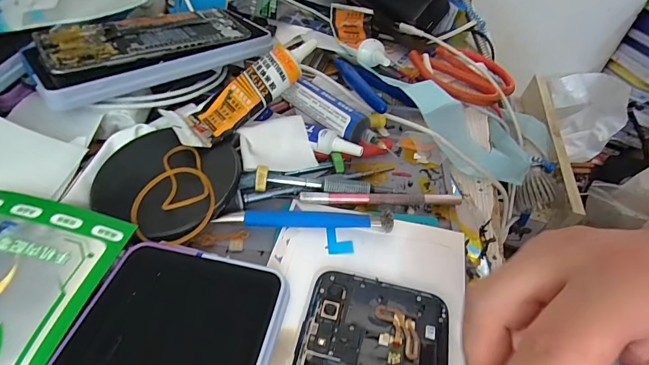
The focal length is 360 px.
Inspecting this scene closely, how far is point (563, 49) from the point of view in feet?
2.972

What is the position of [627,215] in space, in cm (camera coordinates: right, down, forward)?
(55.1, 6.0, 65.6)

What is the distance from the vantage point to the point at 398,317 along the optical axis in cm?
19.5

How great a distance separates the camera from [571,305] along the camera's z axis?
129 millimetres

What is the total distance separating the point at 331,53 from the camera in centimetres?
37.5

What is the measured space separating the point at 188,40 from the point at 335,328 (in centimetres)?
26.4

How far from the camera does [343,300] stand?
0.201 m

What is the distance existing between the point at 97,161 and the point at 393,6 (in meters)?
0.361

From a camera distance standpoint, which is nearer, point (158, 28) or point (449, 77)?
point (158, 28)

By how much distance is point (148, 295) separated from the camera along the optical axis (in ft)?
0.656

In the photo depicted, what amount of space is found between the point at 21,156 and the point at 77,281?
0.373ft

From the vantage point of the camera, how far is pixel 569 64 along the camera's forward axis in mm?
938

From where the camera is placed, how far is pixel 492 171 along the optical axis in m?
0.301

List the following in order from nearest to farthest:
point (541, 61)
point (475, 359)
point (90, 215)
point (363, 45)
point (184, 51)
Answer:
point (475, 359) < point (90, 215) < point (184, 51) < point (363, 45) < point (541, 61)

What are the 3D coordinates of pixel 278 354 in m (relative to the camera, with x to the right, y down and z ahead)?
(-0.024, 0.089, 0.187)

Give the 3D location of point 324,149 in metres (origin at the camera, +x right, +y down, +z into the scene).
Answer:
(0.000, -0.026, 0.280)

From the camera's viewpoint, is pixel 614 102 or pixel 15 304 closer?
pixel 15 304

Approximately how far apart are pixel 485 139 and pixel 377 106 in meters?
0.113

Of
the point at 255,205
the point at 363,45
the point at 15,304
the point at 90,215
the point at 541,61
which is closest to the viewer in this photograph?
the point at 15,304

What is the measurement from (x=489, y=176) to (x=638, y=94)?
71.1 centimetres

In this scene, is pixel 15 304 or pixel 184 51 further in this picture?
pixel 184 51

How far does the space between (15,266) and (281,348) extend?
146 millimetres

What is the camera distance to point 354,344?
18.5 centimetres
